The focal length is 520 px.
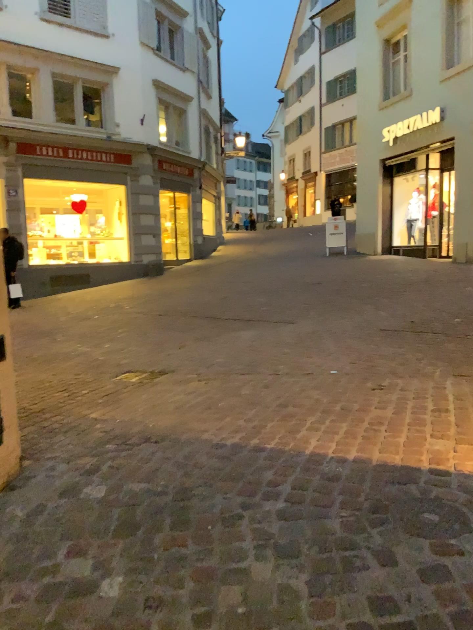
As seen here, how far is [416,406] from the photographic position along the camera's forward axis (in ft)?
10.8

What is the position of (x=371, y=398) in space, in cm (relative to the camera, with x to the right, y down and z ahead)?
(92, 61, 353)

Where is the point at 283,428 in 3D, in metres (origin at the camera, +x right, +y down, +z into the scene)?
(0.28, 0.71, 3.08)

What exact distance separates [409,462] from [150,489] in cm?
124

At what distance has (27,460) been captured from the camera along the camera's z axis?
9.31 ft

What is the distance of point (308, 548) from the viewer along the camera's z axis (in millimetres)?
1905

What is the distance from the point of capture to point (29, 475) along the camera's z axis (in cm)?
266

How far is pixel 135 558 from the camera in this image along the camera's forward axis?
192 centimetres

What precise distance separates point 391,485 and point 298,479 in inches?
16.3

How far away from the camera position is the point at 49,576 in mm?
1846

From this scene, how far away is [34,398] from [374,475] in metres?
2.83

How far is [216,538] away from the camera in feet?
6.57

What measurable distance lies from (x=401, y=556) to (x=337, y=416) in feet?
4.68

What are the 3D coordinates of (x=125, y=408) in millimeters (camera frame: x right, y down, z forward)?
(-785, 719, 3740)

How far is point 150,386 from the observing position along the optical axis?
4.32m

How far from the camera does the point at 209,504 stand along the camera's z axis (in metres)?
2.26

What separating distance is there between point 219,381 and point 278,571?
2565 millimetres
